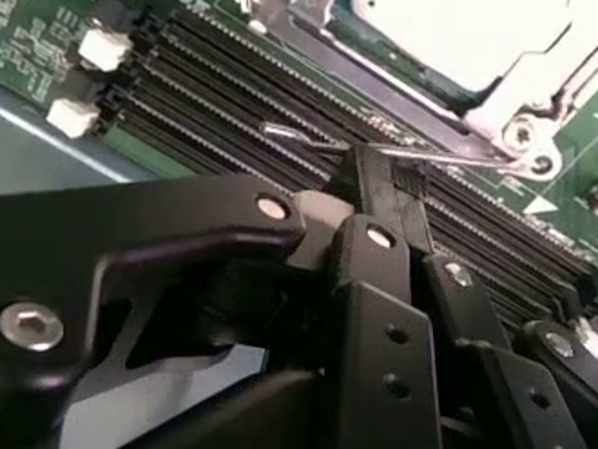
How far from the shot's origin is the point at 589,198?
0.185 metres

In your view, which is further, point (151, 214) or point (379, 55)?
point (379, 55)

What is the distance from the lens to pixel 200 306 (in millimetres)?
106

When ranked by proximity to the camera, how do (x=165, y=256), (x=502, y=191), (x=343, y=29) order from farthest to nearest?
(x=502, y=191), (x=343, y=29), (x=165, y=256)

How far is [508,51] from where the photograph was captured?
0.161 m

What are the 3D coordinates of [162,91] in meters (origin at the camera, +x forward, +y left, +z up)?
(0.180, 0.034, 0.033)

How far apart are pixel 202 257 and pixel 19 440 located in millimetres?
36

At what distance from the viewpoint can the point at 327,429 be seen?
7.5 centimetres

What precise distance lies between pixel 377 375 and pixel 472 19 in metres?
0.102

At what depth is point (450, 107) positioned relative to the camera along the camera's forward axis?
17.4cm

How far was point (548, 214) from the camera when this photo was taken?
0.626 feet

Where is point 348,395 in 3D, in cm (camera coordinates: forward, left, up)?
(7.8, -0.5, -1.9)

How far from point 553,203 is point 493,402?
0.110 metres

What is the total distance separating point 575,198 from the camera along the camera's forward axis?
18.7 cm

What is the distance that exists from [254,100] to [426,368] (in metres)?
0.108

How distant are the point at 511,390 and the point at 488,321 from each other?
0.024m

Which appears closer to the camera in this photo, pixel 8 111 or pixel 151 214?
pixel 151 214

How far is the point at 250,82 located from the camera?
7.02 inches

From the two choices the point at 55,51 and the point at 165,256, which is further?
the point at 55,51

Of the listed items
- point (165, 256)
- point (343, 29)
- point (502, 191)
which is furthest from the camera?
point (502, 191)

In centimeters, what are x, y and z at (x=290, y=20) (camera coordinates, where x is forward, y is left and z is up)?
(16.7, 0.2, 4.7)

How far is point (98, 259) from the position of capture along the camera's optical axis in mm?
85
